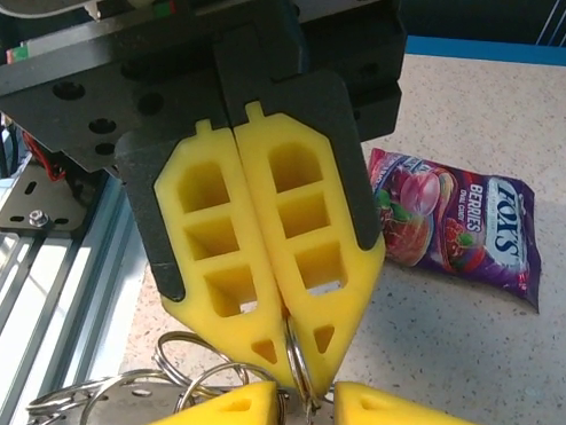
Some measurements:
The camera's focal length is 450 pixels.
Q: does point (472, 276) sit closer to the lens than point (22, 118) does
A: Nope
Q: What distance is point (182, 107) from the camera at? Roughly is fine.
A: 4 in
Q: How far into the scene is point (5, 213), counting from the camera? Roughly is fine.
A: 15 in
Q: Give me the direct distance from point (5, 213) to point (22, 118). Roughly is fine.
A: 12 in
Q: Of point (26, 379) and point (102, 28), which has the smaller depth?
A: Point (102, 28)
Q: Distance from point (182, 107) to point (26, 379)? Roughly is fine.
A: 11 in
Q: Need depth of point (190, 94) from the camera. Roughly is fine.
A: 4 in
